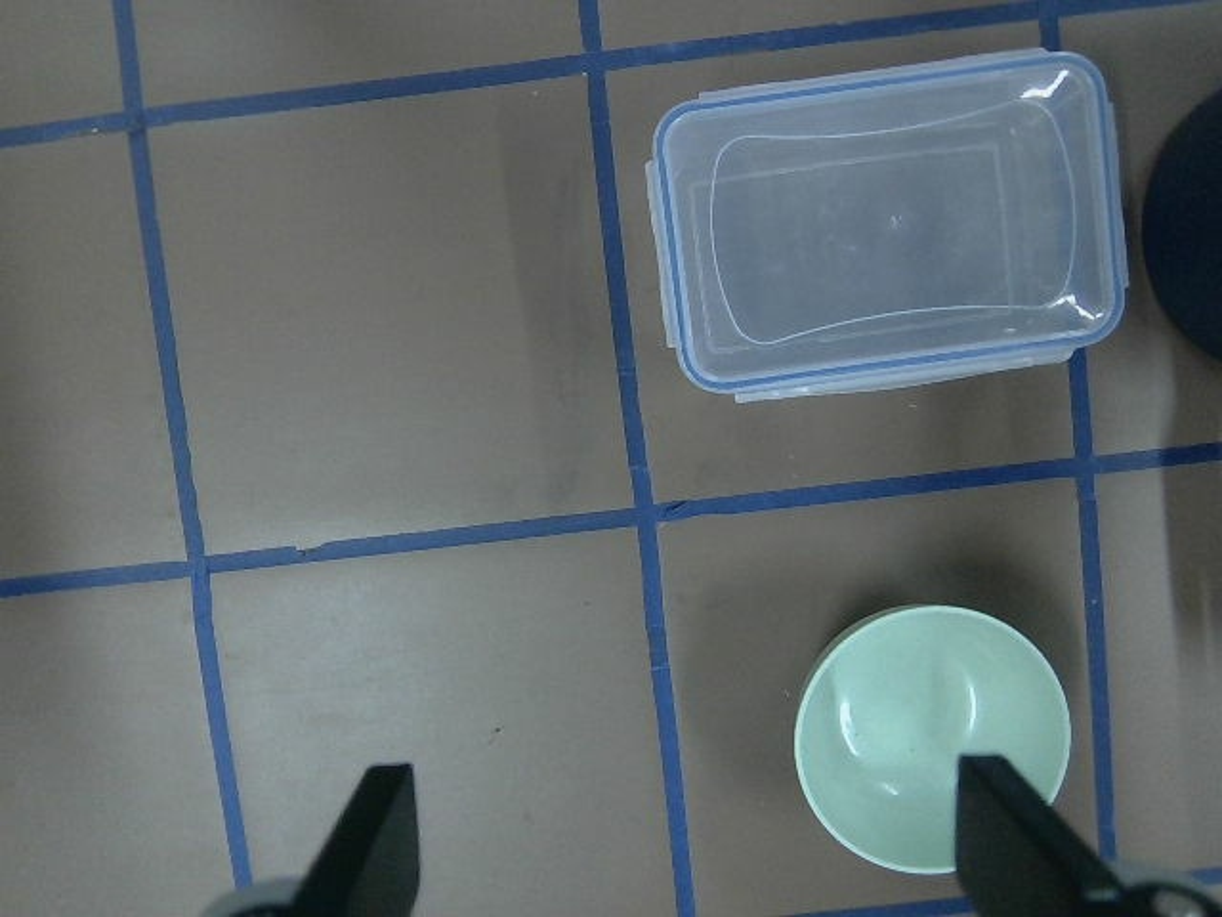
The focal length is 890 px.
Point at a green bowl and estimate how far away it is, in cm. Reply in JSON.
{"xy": [919, 686], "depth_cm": 48.1}
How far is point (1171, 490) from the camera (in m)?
0.48
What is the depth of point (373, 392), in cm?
47.6
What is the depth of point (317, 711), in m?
0.49
